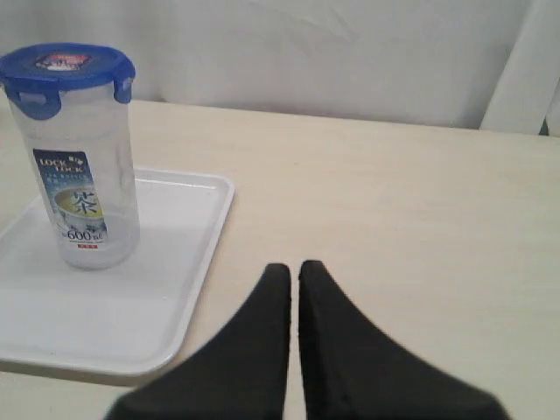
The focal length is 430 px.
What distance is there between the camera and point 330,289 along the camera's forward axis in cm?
9.7

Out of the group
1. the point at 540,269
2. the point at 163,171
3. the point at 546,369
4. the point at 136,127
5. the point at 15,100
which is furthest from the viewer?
the point at 136,127

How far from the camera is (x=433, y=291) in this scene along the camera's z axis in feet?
1.285

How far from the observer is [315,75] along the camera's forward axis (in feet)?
2.305

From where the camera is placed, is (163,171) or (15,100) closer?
(15,100)

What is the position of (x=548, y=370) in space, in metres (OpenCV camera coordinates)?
(0.204, 0.135, 0.330)

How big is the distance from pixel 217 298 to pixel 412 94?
0.501 m

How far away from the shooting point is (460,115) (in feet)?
2.359

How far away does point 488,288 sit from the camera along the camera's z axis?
1.313 ft

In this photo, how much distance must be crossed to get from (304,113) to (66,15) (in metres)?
0.401

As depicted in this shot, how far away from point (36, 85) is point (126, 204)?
4.88 inches

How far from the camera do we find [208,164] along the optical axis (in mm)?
559

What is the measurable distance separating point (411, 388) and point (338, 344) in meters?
0.018

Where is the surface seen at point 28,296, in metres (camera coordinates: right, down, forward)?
(-0.204, 0.084, 0.356)

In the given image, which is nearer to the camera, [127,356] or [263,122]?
[127,356]

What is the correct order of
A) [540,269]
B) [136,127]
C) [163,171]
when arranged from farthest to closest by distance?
1. [136,127]
2. [163,171]
3. [540,269]

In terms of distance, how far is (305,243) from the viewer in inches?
17.11

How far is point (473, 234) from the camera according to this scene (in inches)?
18.56

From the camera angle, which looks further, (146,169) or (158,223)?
(146,169)

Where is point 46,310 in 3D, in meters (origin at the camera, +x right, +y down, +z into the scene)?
(-0.184, 0.093, 0.345)

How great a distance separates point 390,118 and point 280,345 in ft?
2.292

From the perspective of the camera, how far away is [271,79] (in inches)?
27.95

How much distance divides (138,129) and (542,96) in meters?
0.614
